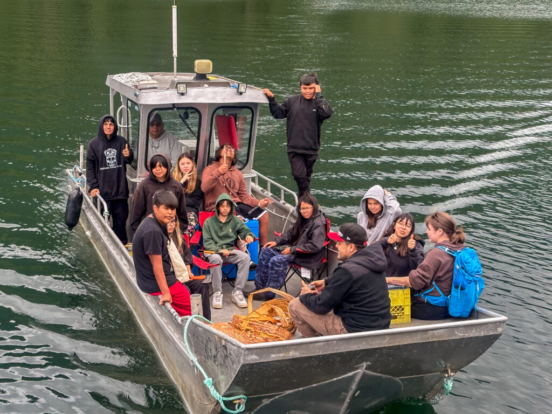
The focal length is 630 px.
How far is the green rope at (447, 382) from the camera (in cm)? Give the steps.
Endpoints: (449, 369), (445, 394)
Real size ≈ 28.9 cm
Size in the image = √((449 - 445)² + (394 - 369)²) = 25 px
Depth = focal length · real size / size in the image = 630 · 28.9 / 25 = 728.3 cm
